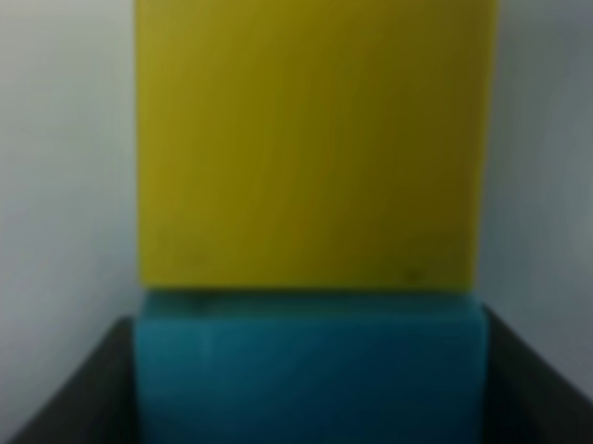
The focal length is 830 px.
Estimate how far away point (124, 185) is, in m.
0.133
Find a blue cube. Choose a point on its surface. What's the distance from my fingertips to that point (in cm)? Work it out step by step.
Where the fingertips would meet: pixel (284, 350), depth ≈ 12.0 cm
Blue cube: pixel (306, 380), depth ≈ 10.4 cm
Forward = object depth - fingertip depth = 10.4 - 12.0 = -1.6 cm
Right of the fingertips ≈ 0.2 cm
Down from the fingertips ≈ 0.0 cm
Total distance = √(forward² + right² + down²) = √((-1.6)² + 0.2² + 0.0²) = 1.6 cm
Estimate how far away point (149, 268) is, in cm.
10.0
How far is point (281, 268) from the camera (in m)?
0.101
